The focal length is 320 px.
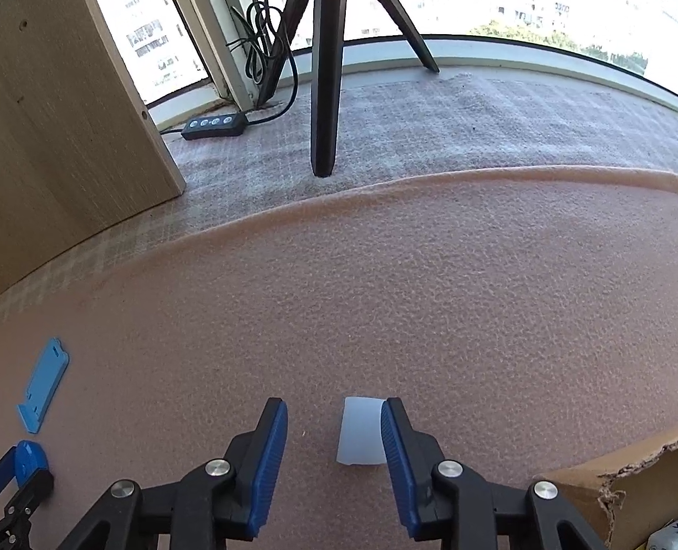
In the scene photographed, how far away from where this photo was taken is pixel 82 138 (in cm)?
16.9

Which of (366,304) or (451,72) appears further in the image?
(451,72)

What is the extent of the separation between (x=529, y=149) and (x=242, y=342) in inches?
9.75

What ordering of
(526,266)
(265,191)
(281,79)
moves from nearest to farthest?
(526,266), (265,191), (281,79)

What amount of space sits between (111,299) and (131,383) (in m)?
0.07

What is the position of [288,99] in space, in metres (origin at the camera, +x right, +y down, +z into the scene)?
(-0.046, -0.170, 0.277)

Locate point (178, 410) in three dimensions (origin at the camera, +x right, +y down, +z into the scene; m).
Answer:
(-0.087, 0.070, 0.148)

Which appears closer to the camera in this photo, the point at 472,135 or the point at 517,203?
the point at 517,203

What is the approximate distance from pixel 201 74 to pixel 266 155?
0.17 meters

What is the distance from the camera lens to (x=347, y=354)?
152mm

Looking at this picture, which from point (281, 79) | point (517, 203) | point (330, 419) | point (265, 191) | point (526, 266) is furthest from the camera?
point (281, 79)

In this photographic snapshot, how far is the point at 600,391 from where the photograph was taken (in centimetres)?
12.1

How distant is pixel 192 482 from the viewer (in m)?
0.06

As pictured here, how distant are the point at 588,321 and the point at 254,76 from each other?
310 mm

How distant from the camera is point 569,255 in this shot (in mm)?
161

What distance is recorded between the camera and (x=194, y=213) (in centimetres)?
22.1

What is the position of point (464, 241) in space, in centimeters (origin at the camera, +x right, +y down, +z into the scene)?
(7.1, -2.1, 17.4)

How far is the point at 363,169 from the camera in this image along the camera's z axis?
0.21 meters

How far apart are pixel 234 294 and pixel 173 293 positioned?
4.5 centimetres

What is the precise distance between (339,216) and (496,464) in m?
0.16

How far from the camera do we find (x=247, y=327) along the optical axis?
16.6cm

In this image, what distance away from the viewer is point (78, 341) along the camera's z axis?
18.2cm

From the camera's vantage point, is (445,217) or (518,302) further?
(445,217)
